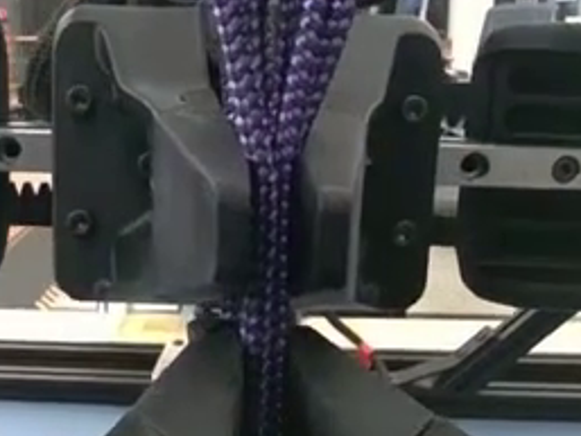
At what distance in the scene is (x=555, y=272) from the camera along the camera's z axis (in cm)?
15.5

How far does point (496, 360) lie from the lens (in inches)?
21.50

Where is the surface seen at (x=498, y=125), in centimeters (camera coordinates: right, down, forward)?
(4.0, -1.8, 15.1)

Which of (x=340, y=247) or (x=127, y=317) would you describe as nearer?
(x=340, y=247)

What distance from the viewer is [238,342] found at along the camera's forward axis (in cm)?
9.6

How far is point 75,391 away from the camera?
1.792 ft

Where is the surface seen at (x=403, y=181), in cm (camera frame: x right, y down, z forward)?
(1.9, -0.6, 13.2)

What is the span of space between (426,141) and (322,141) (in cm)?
3.5

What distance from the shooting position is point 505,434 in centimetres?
52.1

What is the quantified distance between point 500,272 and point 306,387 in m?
0.081

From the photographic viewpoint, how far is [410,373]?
55.0 centimetres

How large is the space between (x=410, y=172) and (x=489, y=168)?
2.2cm

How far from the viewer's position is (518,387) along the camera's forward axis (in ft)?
1.811

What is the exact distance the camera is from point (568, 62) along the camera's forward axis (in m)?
0.152

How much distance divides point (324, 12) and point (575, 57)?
0.242 ft

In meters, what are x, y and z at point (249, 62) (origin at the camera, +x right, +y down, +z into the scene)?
(-0.006, -0.021, 0.098)

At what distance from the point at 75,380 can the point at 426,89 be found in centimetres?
47.7

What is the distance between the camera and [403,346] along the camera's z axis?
620 mm

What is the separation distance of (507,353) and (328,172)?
0.483m
